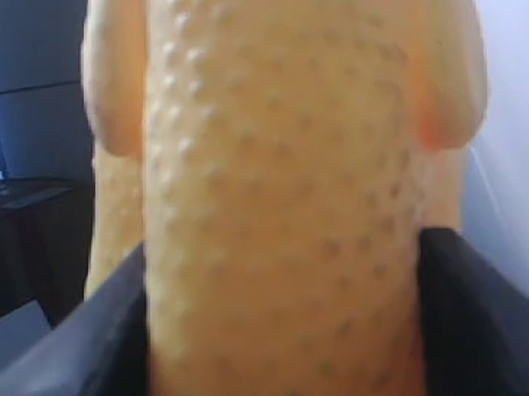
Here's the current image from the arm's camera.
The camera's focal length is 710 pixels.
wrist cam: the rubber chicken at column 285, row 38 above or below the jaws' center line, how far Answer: 49 mm up
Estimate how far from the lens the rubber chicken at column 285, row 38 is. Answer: 90 mm
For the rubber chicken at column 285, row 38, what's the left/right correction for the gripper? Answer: 2 mm to the left
